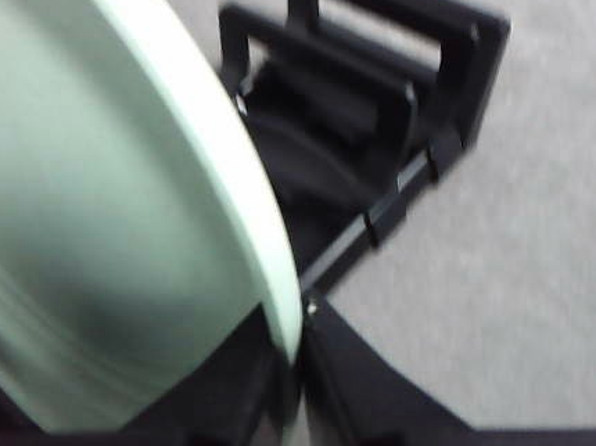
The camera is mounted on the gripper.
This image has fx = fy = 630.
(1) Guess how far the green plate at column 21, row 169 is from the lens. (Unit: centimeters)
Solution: 14.5 centimeters
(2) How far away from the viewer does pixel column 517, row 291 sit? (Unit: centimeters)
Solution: 27.5 centimeters
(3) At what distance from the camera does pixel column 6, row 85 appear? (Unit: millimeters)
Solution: 132 millimeters
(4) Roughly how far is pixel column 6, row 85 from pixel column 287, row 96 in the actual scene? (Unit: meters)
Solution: 0.204 meters
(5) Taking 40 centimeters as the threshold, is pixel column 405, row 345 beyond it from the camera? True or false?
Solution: false
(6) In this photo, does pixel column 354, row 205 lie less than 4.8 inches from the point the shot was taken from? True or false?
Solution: false
